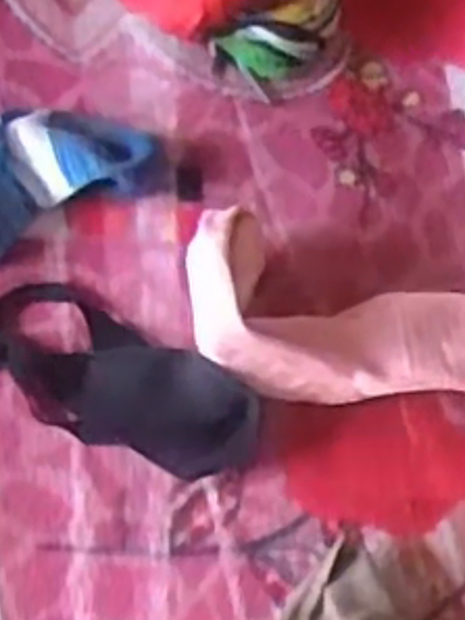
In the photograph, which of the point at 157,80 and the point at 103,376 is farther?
the point at 157,80

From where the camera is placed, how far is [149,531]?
0.549m

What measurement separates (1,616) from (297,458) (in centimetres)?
15.7

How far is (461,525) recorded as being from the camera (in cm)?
55.0

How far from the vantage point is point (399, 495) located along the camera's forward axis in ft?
1.863

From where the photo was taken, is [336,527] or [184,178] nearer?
[336,527]

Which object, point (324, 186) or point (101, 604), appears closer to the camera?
point (101, 604)

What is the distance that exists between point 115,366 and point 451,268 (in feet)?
0.599

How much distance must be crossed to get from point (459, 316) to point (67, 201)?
0.679 feet

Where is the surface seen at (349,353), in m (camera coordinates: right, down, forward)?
(0.054, 0.021, 0.540)

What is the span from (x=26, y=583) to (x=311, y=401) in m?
0.159

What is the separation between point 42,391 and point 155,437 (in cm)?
6.2

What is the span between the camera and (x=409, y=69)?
651 mm

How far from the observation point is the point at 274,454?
556 mm

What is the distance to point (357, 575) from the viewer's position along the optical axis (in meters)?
0.513

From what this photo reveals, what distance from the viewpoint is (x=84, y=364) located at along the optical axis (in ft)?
1.872

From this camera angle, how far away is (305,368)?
53.6 centimetres

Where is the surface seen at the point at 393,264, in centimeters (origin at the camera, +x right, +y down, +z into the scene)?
(8.3, -2.3, 59.9)

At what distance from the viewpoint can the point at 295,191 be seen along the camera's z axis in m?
0.601

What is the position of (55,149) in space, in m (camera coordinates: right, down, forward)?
(-0.088, -0.079, 0.586)

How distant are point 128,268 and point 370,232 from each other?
12.6 centimetres
